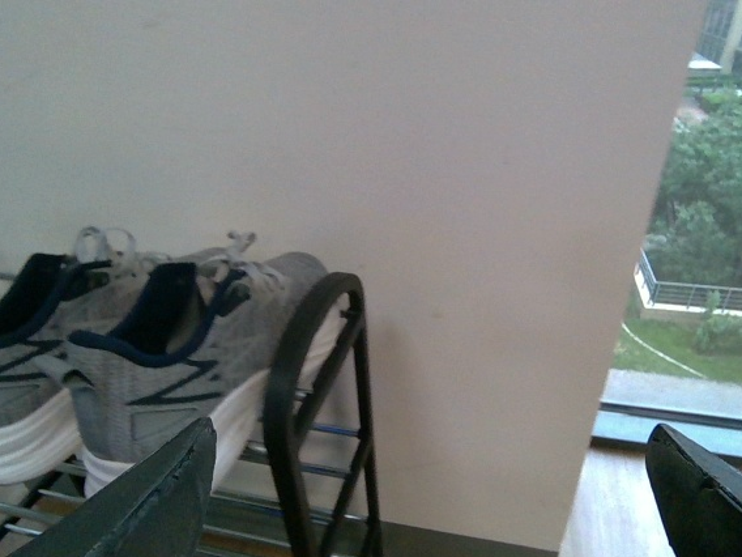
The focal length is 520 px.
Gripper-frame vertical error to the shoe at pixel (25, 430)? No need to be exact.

The up/down move of the end effector in its own frame that lines it up with the shoe at pixel (25, 430) is 18 cm down.

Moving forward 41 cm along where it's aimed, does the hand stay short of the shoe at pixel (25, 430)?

no

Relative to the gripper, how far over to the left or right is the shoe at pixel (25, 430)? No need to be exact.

26 cm to the left to line up with the shoe at pixel (25, 430).

